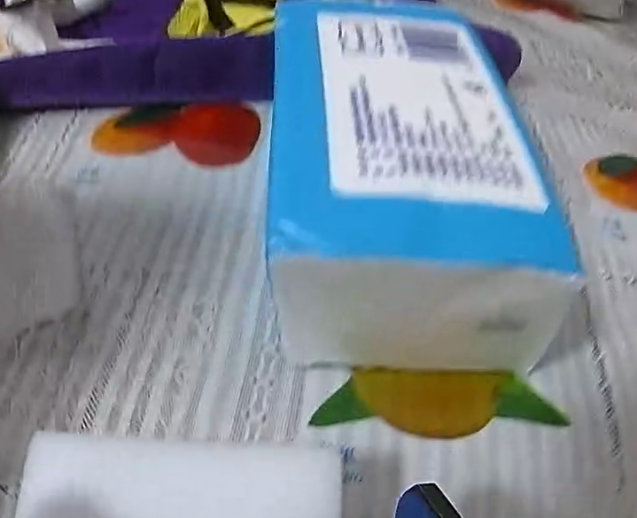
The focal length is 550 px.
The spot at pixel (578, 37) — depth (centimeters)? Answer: It's about 37.4 cm away.
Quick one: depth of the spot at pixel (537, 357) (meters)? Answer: About 0.170 m.
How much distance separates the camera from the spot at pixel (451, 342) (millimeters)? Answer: That's 161 mm.
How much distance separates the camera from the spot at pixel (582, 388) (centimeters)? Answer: 17.5 cm.
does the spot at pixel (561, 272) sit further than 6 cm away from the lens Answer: Yes.
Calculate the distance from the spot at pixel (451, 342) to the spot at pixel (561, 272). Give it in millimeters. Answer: I get 41 mm.
